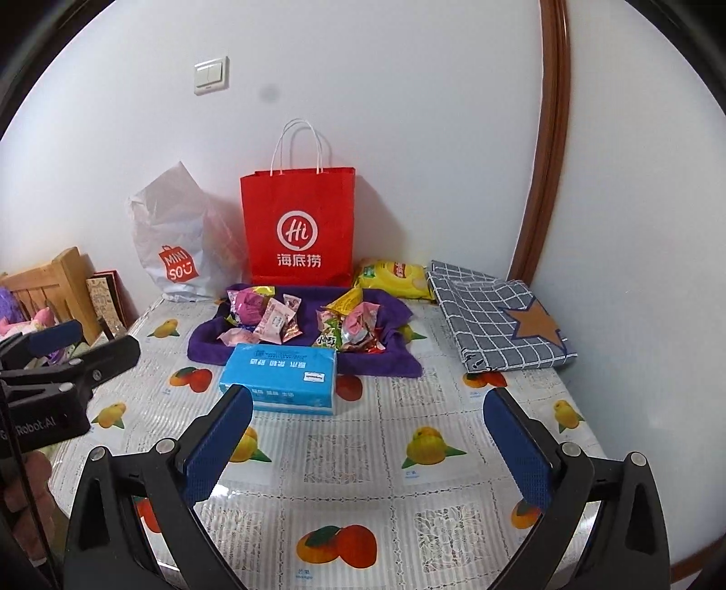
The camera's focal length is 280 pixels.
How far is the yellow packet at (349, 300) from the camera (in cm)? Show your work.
True size ≈ 6.2 cm
Edge pixels: (334, 311), (362, 292)
Size in the image = sqrt((362 - 334)^2 + (311 - 292)^2) = 34 px
Distance = focal length * true size / size in the image = 280 * 6.2 / 34 = 51.1 cm
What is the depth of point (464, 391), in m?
0.402
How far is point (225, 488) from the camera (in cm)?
24.7
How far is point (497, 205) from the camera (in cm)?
62.2
